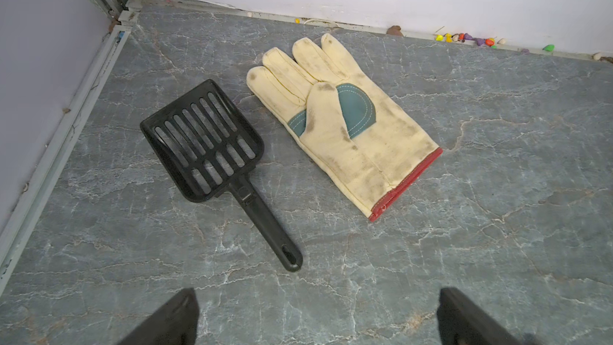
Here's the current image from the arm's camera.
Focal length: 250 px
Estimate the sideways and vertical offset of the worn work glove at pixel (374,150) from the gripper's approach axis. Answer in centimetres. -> right by 7.4 centimetres, down by 4.0 centimetres
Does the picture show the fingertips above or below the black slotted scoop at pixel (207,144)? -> below
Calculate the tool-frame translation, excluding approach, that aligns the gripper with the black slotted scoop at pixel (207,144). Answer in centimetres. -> left by 13.3 centimetres, down by 3.4 centimetres
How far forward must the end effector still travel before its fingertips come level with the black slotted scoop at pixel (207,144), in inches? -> about 8.7 inches
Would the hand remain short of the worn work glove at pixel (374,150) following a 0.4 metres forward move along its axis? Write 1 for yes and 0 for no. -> 0
